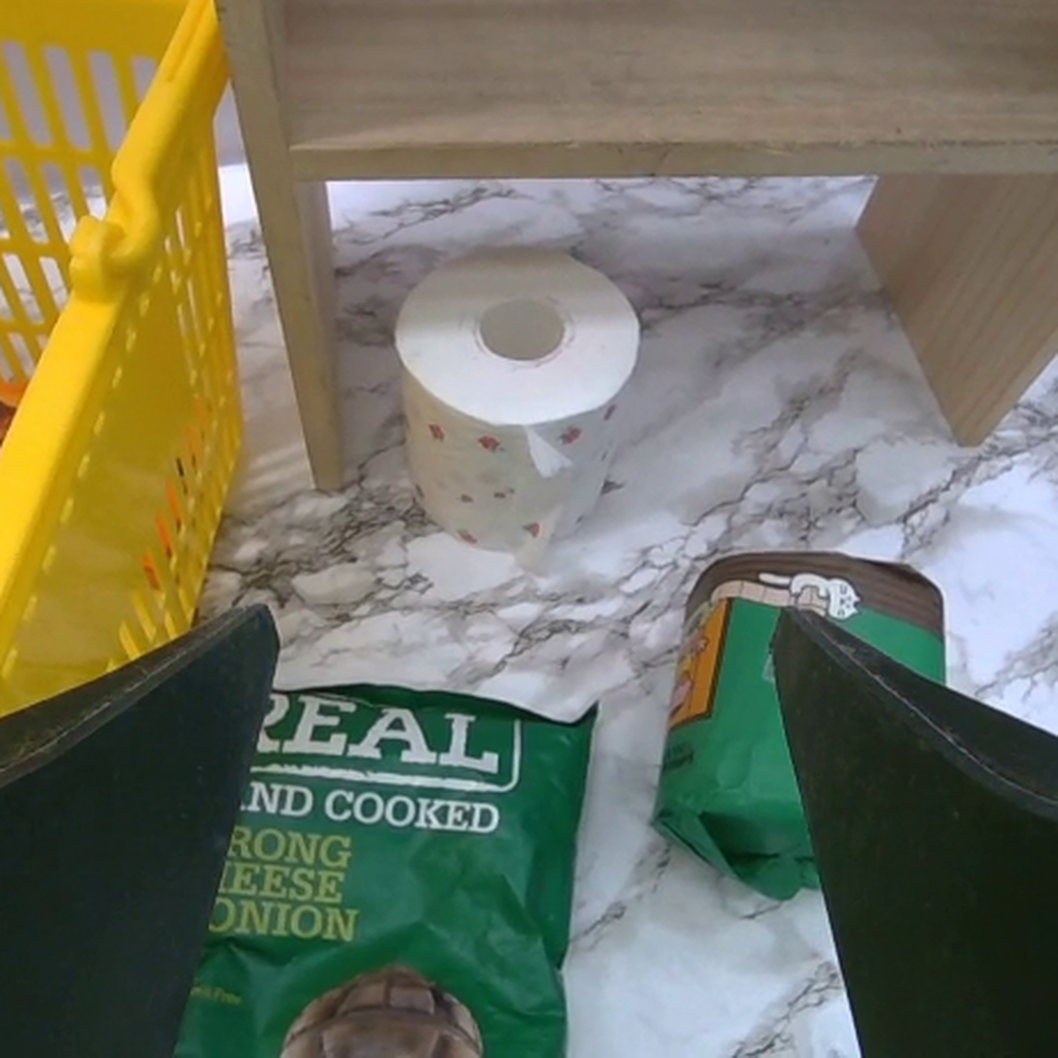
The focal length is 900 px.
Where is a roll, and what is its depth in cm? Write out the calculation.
Position in the image: (515, 340)
Opposite edges: (467, 539), (539, 250)
Apparent size = √((539 − 467)² + (539 − 250)²) = 298 px
Actual size ≈ 14.9 cm
Depth = focal length × actual size ÷ apparent size = 900 × 14.9 ÷ 298 = 45.0 cm
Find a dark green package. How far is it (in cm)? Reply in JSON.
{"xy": [728, 799], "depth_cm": 32.8}
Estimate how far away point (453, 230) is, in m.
0.606
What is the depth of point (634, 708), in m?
0.442
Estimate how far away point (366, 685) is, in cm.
40.3
